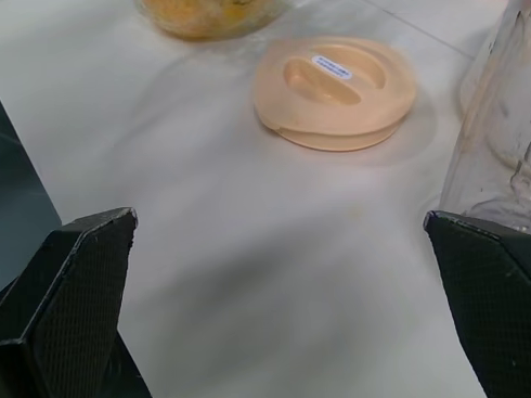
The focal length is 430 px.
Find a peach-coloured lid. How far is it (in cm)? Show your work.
Position in the image: (333, 93)
Edge pixels: (254, 93), (415, 93)
Size in pixels = 415 - 254 = 161 px
Actual size ≈ 13.0 cm
Distance = focal length * actual size / size in pixels = 430 * 13.0 / 161 = 34.7 cm
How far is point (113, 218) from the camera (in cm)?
9.2
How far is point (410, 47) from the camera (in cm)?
42.5
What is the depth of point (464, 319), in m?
0.084
